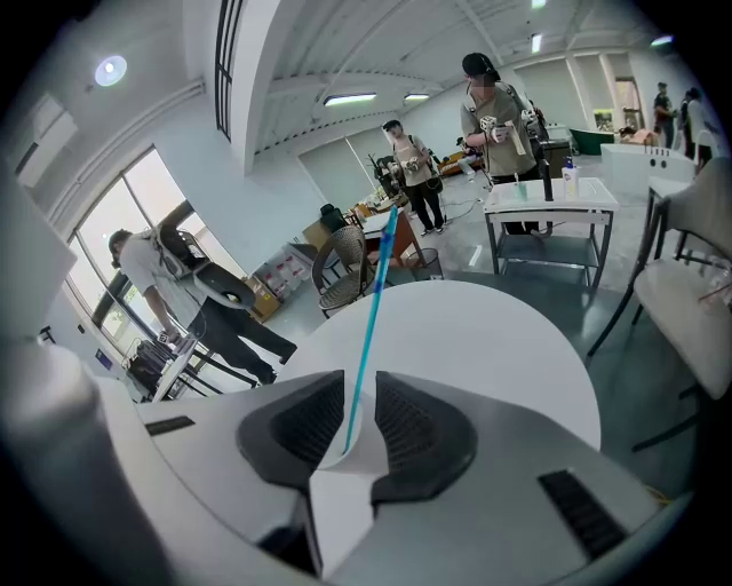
The depth of point (360, 171) is 4.28 m.
Looking at point (252, 250) and point (345, 165), the camera sits closer to point (252, 250).
The distance from the camera to point (495, 263) comes out to 1.00 m.
Of point (342, 137) and point (470, 288), the lower depth value goes to point (470, 288).
Seen from the camera, point (373, 205) lies at a depth of 4.42 m.
